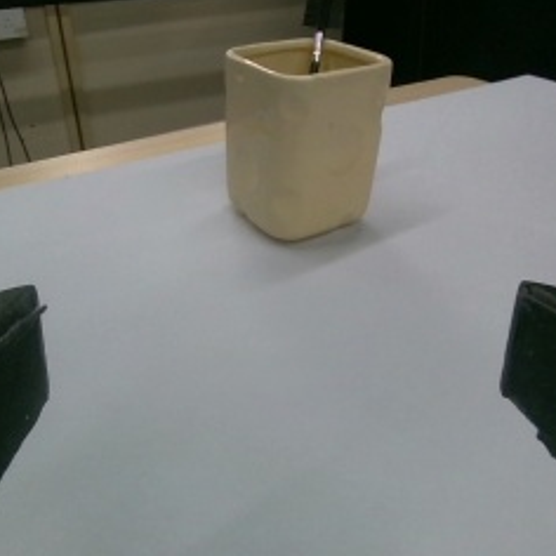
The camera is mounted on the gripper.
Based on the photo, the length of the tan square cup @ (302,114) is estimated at 13.6 centimetres.
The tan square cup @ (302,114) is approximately 9.6 centimetres in width.
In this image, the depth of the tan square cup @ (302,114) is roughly 27.9 centimetres.
